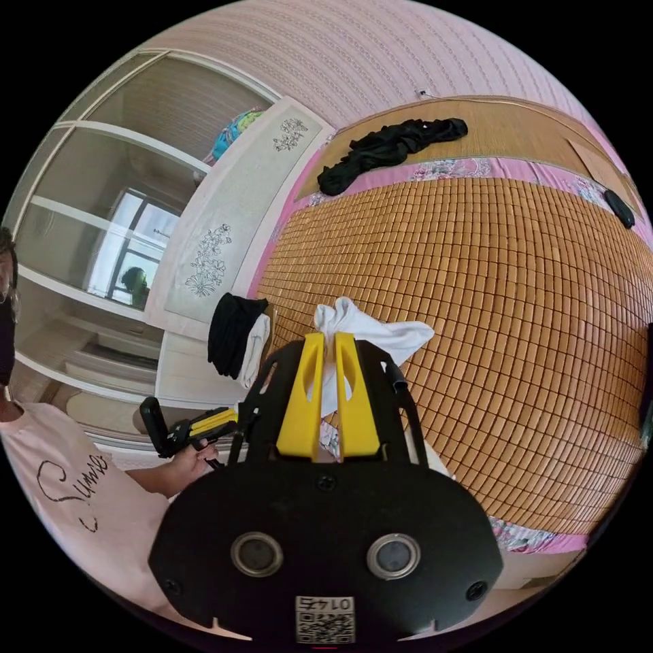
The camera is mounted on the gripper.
[request] For this photo, is point (351, 240) or point (478, 315) closer to the camera? Tell me briefly.
[reply] Point (478, 315), it seems.
[request] At what distance from the camera does point (228, 252) appear? Tell me briefly.
[reply] 87.6 centimetres, roughly.
[request] At what distance from the camera does point (224, 252) appear? Tell me briefly.
[reply] Looks like 86.4 centimetres.
[request] What's the distance from my viewpoint to point (464, 190)? Tell me briefly.
[reply] It's roughly 34.5 centimetres from the lens.
[request] Say whether point (201, 339) sits closer to the lens than point (482, 425) does.
[reply] no
